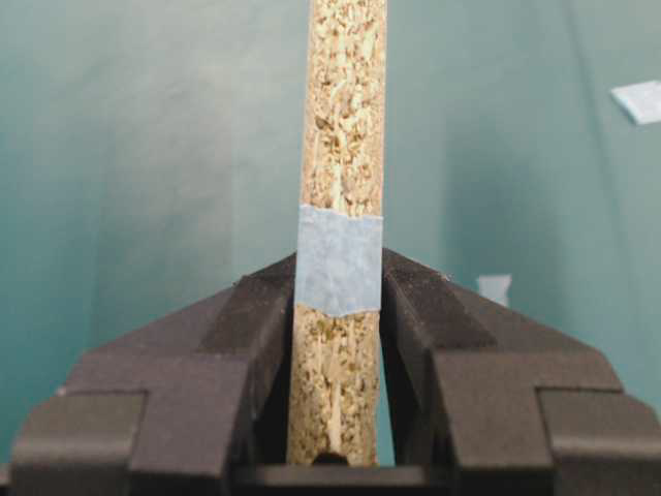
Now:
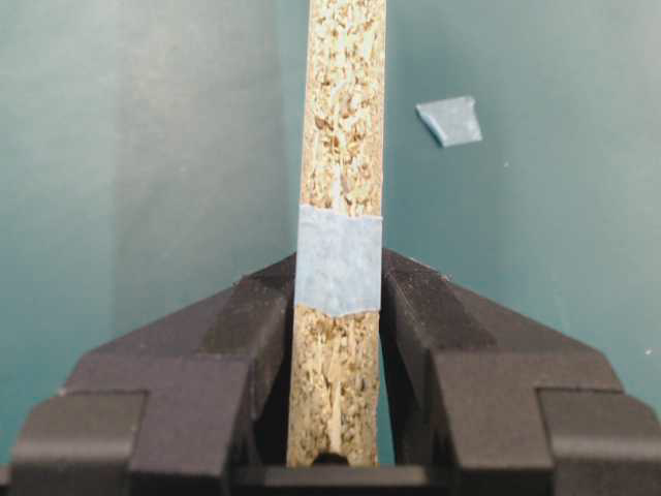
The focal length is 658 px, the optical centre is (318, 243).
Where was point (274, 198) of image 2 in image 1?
[489, 167]
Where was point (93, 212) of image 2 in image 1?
hidden
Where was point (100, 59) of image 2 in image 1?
hidden
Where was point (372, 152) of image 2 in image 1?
moved
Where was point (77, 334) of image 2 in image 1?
hidden
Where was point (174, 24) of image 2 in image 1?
[391, 25]
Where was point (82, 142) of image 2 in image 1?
hidden
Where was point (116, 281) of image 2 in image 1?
hidden
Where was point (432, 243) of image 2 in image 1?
[629, 203]
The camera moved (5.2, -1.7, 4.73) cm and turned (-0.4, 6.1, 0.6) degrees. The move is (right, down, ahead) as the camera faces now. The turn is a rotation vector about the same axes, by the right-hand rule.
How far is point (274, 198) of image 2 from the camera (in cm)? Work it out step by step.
Match in image 1: (489, 167)
Lens distortion: small
With the camera's turn undone = (489, 167) rotated by (0.4, -6.1, -0.6) degrees = (415, 163)
Disparity in x = 415 - 274 = 141 px
Pixels from centre = 415 - 318 = 97 px
Depth = (focal length * move right - pixels from centre * move ahead) / disparity = (658 * 5.2 - 97 * 4.73) / 141 = (3421.6 - 458.81) / 141 = 2962.79 / 141 = 21.0 cm
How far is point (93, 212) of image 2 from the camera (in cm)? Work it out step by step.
Match in image 1: hidden, so can't triangulate
Estimated depth: about 20.9 cm
